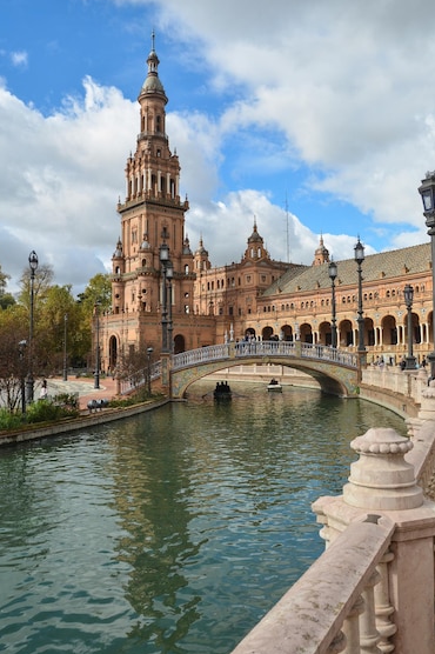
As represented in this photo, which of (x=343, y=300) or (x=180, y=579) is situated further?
(x=343, y=300)

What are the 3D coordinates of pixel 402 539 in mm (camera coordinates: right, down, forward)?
(1153, 1321, 3489)

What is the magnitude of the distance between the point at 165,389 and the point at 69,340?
132 ft

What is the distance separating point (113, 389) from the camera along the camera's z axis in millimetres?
44929

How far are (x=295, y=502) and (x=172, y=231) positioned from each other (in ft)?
222

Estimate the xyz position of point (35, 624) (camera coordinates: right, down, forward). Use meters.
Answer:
(-2.50, 4.08, 7.69)

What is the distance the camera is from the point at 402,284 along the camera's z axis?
6631 cm

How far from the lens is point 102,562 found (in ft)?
32.2

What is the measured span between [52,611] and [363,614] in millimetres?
6383

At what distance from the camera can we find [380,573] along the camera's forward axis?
3.31 meters

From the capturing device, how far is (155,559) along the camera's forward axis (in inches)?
394

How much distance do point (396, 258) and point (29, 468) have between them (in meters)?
63.3

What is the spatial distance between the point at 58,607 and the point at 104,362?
68.5 meters

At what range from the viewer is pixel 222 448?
21.0 m

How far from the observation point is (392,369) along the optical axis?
3528 cm

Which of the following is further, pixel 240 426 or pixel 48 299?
pixel 48 299

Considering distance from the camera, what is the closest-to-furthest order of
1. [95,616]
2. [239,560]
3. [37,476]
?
[95,616] → [239,560] → [37,476]

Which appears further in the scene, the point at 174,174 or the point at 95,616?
the point at 174,174

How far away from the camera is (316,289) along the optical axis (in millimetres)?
78487

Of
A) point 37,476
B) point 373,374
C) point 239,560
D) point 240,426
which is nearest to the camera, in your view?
point 239,560

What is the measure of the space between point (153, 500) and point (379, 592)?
35.8 feet

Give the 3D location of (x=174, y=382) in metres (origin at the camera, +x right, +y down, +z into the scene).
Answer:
(-3.00, 3.91, 39.25)

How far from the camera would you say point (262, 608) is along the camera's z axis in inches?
317
